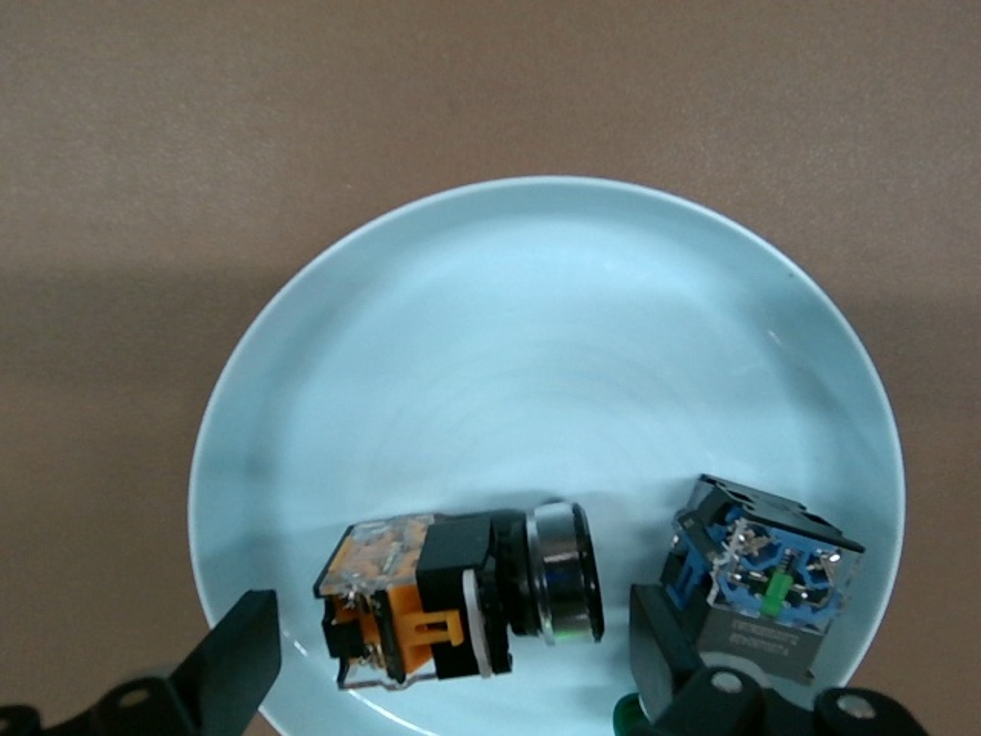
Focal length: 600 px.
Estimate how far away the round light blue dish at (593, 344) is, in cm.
15.1
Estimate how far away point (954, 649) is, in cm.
18.2
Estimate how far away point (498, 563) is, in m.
0.14
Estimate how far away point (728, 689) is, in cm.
10.1
